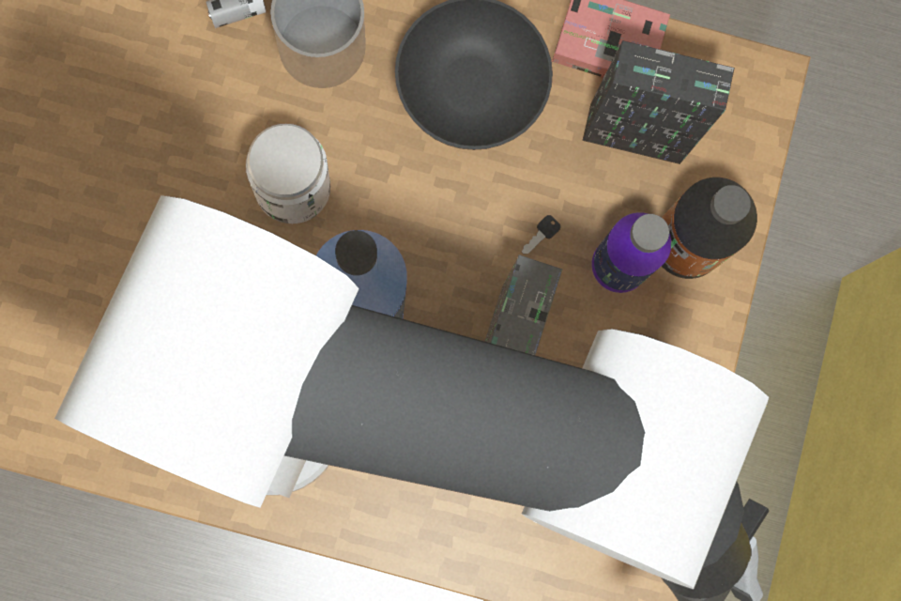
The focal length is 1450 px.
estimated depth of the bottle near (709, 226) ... 120 centimetres
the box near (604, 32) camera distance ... 135 centimetres
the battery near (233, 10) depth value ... 134 centimetres
